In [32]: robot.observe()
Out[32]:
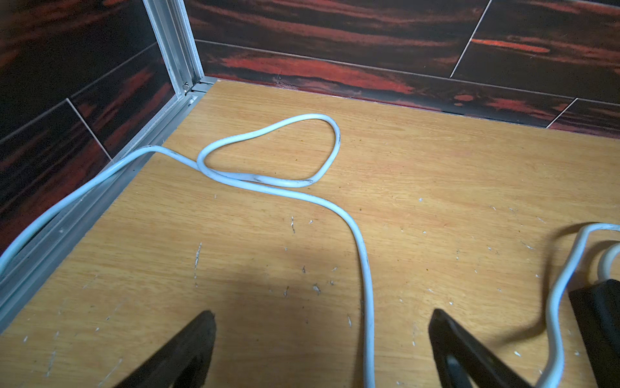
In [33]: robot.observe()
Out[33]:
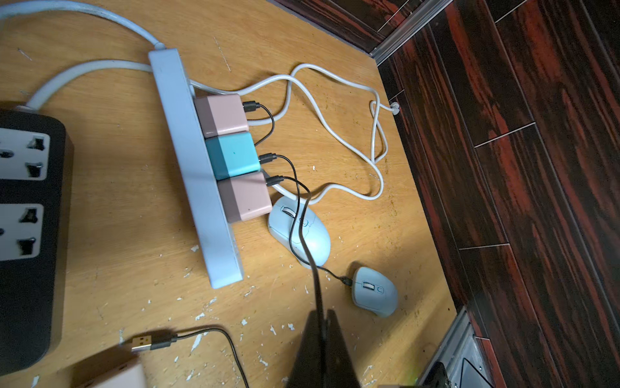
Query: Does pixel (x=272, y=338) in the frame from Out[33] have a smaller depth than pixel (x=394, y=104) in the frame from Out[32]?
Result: Yes
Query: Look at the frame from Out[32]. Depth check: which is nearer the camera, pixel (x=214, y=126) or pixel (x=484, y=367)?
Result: pixel (x=484, y=367)
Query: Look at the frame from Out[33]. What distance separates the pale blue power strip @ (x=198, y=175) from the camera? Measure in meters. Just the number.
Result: 0.200
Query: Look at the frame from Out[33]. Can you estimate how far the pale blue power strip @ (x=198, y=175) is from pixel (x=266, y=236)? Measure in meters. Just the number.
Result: 0.113
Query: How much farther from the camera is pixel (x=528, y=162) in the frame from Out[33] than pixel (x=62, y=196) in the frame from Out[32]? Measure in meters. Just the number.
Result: 0.224
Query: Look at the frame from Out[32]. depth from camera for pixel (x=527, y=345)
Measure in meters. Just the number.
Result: 0.167
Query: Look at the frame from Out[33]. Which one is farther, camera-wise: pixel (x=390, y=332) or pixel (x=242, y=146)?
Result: pixel (x=390, y=332)
